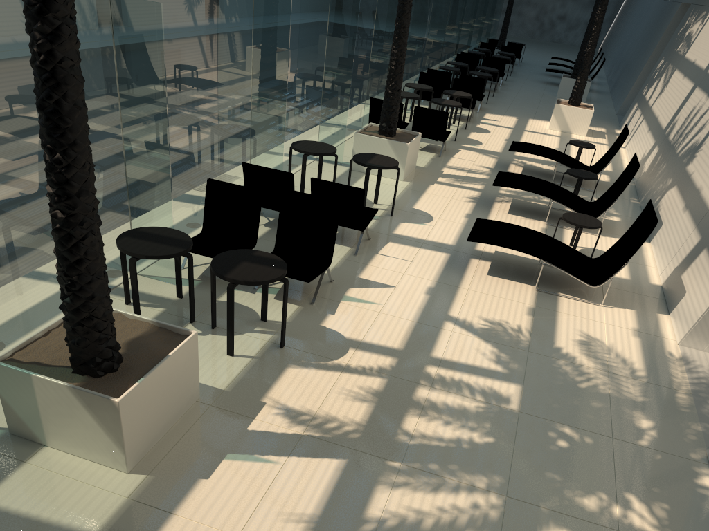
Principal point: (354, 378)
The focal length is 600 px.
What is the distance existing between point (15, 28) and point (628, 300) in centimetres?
701

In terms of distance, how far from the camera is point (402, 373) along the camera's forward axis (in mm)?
5712

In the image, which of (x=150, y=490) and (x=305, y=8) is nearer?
(x=150, y=490)

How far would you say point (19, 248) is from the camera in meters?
4.99

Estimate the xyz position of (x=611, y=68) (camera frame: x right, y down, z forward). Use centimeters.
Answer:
(1172, -1412, 2750)

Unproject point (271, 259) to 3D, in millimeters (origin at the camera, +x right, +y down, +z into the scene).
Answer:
(-770, -1100, 5619)

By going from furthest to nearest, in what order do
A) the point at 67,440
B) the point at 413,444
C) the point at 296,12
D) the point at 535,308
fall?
1. the point at 296,12
2. the point at 535,308
3. the point at 413,444
4. the point at 67,440

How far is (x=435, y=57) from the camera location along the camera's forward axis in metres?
17.4

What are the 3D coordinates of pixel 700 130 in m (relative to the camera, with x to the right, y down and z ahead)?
(5.67, -4.06, 9.90)

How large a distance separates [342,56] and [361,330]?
6.28 m

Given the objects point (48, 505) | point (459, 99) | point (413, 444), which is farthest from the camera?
point (459, 99)

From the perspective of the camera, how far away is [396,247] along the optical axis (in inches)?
324

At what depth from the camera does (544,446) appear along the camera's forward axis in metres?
5.07

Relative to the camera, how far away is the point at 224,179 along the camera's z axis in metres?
8.04

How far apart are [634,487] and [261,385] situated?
125 inches

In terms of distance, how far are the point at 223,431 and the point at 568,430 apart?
2959 millimetres

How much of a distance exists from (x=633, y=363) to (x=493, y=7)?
25.2 meters

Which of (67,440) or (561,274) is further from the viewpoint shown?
(561,274)

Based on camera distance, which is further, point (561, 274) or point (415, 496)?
point (561, 274)

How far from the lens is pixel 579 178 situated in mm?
10502

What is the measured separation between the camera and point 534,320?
6.94m

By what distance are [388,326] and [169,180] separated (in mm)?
2626

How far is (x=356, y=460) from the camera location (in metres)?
4.65
